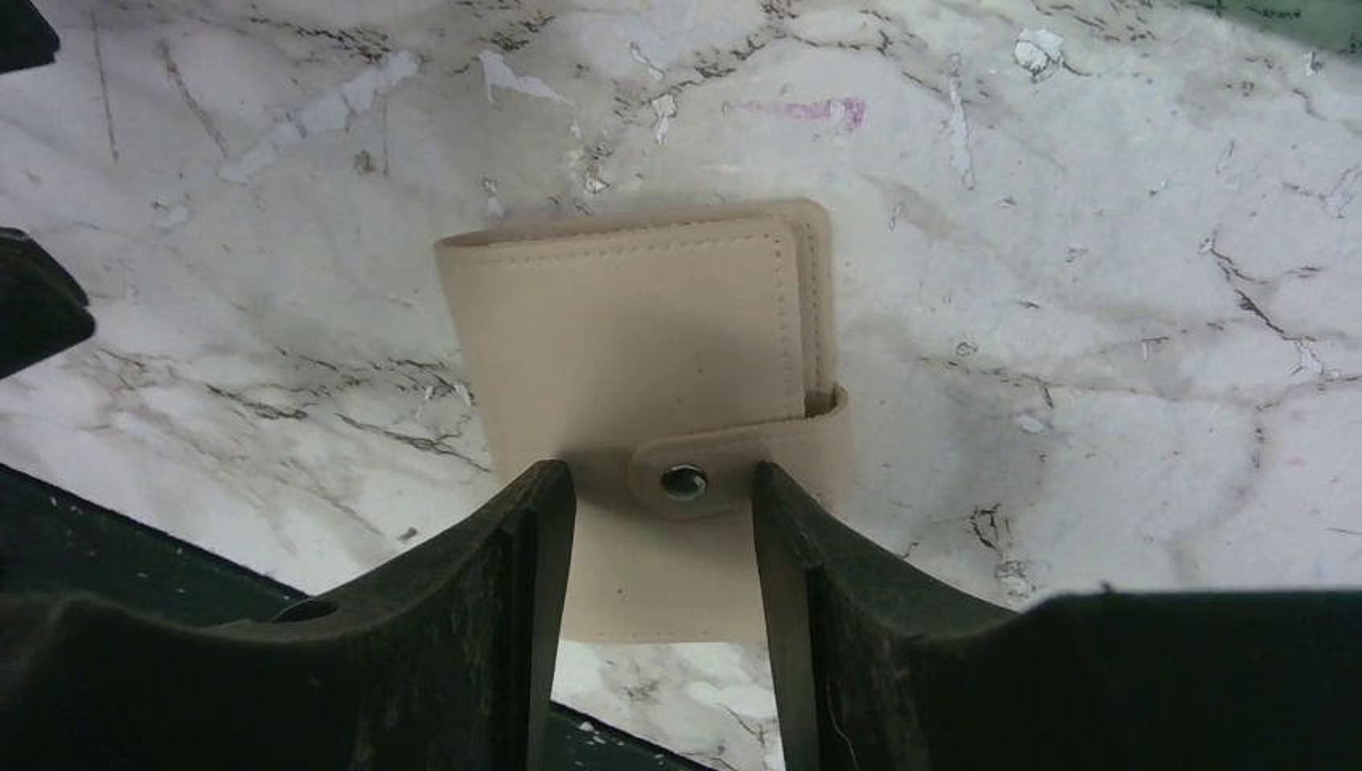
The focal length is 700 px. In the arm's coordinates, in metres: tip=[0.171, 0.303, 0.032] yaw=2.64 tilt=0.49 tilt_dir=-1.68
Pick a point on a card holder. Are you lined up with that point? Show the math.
Card holder: pixel (644, 320)
Spot straight below the gripper: (662, 475)
Offset right in the image: about -0.004 m
Offset up in the image: about 0.033 m
Image right, in the arm's axes = (cos(yaw), sin(yaw)) = (cos(2.64), sin(2.64)) = (-0.877, 0.481)
Image up, in the arm's axes = (-sin(yaw), cos(yaw)) = (-0.481, -0.877)
Move = offset right * image right + offset up * image up = -0.004 * (-0.877, 0.481) + 0.033 * (-0.481, -0.877) = (-0.012, -0.031) m
Goal = tip + move = (0.171, 0.303) + (-0.012, -0.031) = (0.159, 0.272) m
Distance to move = sqrt((-0.012)^2 + (-0.031)^2) = 0.033 m
Lined up (within 0.02 m)? 0.033 >= 0.02, so no
